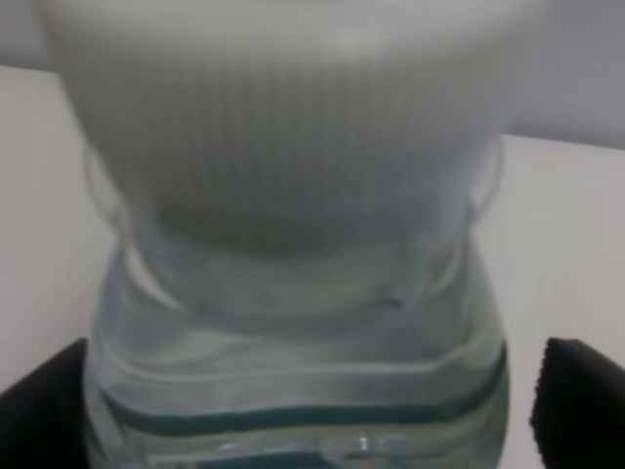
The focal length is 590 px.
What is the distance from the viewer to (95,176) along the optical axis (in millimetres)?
266

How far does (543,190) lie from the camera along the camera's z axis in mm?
272

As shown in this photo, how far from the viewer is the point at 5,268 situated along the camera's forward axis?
226mm

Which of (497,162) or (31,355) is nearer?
(31,355)

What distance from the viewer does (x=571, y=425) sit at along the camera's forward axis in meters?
0.107

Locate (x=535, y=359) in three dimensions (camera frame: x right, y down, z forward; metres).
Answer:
(0.078, 0.044, 0.211)

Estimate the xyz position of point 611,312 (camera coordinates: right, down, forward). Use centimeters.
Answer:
(11.2, 2.9, 22.6)

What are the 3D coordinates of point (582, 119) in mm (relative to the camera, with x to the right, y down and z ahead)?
(137, -59, 307)

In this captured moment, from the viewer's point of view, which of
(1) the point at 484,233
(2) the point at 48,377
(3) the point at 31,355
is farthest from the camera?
(1) the point at 484,233

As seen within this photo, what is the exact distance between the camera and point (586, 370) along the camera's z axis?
0.102 m

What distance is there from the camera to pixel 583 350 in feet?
0.367

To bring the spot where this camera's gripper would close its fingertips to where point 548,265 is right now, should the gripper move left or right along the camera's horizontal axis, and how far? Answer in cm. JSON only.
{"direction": "right", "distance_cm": 9.1}

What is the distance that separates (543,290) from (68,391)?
0.185 meters

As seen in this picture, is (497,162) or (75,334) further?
(497,162)

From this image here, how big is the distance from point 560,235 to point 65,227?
0.204 metres

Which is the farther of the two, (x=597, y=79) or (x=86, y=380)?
(x=597, y=79)

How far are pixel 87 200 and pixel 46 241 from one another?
0.027 m

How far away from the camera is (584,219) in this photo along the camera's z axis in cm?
26.0

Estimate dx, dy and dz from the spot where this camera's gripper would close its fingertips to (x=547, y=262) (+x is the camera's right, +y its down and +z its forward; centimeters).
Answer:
(9.1, -1.9, 12.1)

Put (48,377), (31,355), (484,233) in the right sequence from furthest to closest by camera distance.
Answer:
(484,233) > (31,355) > (48,377)

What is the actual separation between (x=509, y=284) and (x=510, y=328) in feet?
0.068

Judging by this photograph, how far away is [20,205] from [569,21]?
0.254m

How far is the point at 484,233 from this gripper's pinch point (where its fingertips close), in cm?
15.3

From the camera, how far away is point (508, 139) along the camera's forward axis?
29.7 cm

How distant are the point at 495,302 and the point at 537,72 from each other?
0.424 ft

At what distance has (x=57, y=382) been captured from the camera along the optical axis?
98 mm
